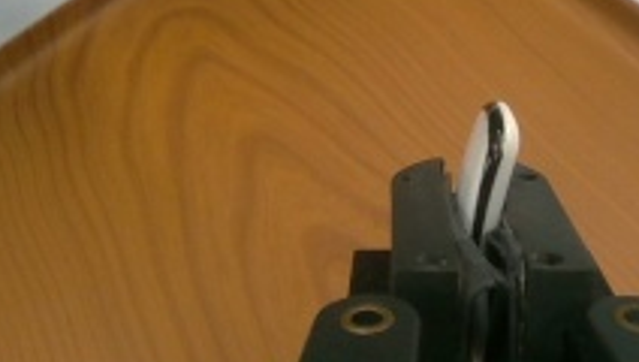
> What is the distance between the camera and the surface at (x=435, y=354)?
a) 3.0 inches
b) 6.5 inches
a)
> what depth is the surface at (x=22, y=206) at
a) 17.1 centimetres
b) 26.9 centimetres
b)
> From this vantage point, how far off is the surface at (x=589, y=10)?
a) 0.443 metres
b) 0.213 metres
b)
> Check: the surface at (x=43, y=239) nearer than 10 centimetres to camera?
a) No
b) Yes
a)
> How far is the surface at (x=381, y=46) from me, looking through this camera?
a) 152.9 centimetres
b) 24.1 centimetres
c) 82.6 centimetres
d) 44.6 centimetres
b)
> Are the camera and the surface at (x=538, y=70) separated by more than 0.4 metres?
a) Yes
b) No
b)
